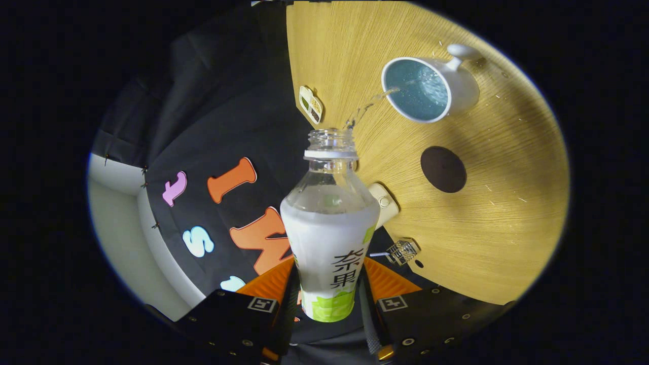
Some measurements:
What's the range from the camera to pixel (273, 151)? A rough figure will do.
79 centimeters.
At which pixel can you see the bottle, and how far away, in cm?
(329, 228), 8 centimeters
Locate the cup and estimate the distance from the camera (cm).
(423, 88), 17 centimeters
